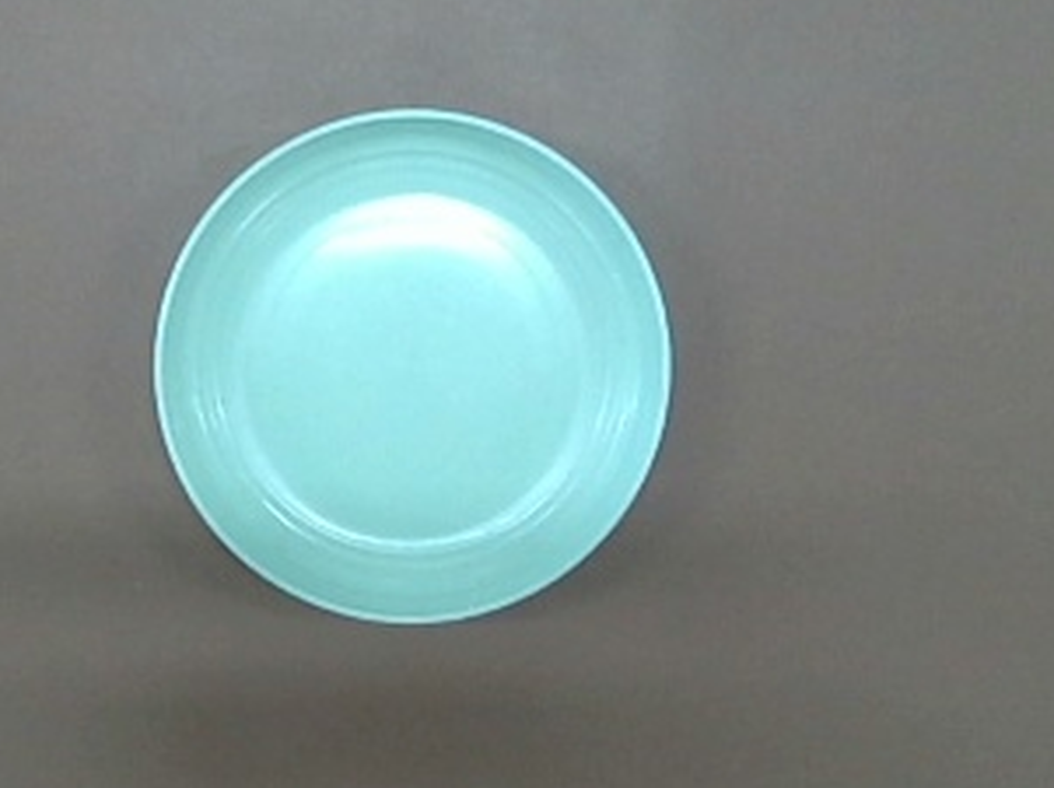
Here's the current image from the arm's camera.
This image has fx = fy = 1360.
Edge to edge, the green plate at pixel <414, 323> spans 198mm.
